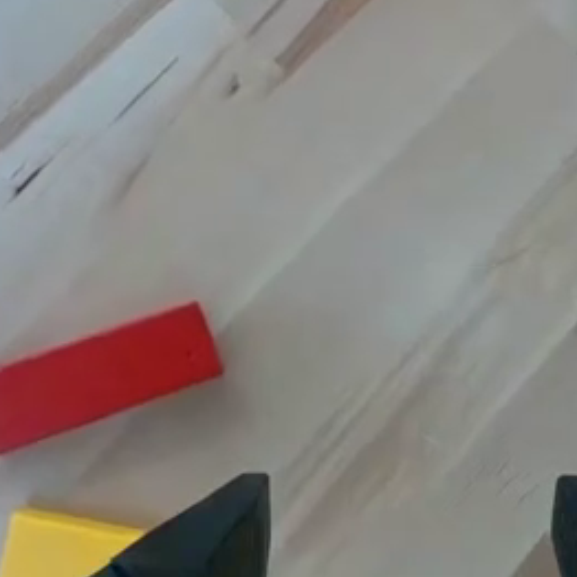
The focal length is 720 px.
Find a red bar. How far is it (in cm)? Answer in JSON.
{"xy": [86, 379], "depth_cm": 21.6}
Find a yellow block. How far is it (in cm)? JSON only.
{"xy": [58, 560], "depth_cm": 21.4}
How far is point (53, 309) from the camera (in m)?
0.227
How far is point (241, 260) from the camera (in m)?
0.239
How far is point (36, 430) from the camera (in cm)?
21.3
